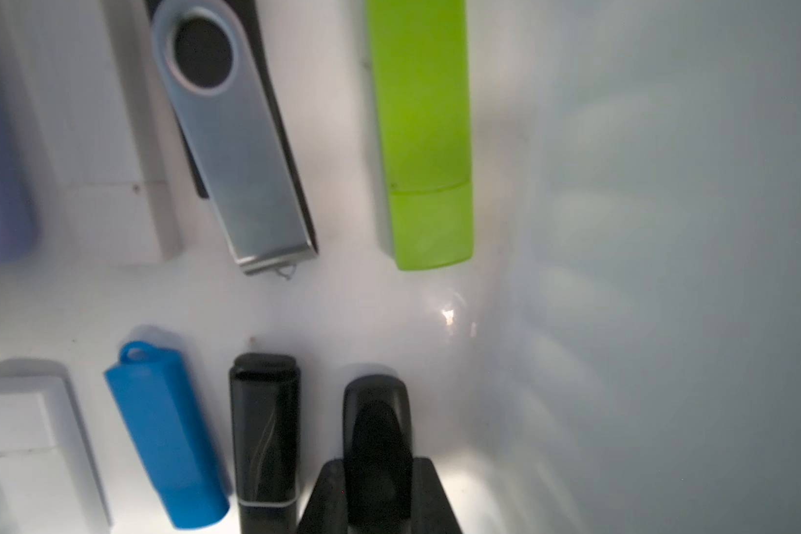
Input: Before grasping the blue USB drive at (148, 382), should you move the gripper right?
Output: no
